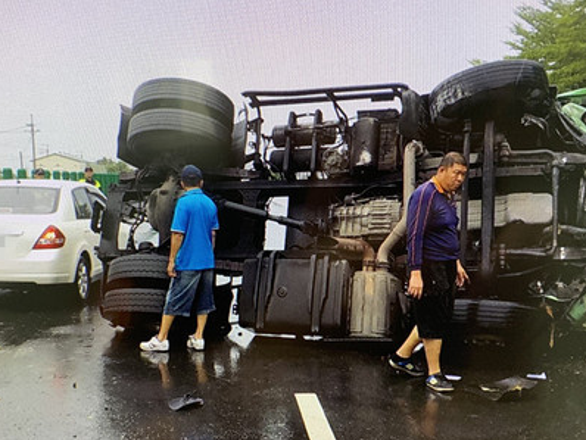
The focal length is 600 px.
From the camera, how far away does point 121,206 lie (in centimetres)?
711

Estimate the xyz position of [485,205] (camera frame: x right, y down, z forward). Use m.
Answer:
(1.79, -0.14, 5.63)

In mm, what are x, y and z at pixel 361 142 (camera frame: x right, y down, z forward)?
(760, -869, 6704)

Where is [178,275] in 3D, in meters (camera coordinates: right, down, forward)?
(-1.13, 0.55, 5.90)

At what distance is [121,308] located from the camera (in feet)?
20.2

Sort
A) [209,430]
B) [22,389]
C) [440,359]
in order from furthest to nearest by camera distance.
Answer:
[440,359] > [22,389] > [209,430]

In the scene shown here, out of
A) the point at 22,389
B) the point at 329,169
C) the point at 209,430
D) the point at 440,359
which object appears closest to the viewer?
the point at 209,430

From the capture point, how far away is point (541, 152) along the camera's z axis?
5.76m

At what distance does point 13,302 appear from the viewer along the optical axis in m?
8.24

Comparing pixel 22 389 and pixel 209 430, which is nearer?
pixel 209 430

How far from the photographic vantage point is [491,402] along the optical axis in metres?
4.54

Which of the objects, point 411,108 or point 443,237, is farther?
point 411,108

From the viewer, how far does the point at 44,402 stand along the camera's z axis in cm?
444

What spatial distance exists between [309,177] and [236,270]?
138cm

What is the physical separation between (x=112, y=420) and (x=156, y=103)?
372cm

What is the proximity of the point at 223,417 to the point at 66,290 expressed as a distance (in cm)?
476

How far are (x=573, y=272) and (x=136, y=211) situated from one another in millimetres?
4781

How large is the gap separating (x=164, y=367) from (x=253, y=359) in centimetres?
84

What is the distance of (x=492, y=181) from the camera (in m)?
5.64

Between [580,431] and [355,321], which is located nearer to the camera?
[580,431]

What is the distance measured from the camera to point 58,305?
8007mm

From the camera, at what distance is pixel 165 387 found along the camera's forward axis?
4.82 meters

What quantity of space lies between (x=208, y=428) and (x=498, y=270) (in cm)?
323
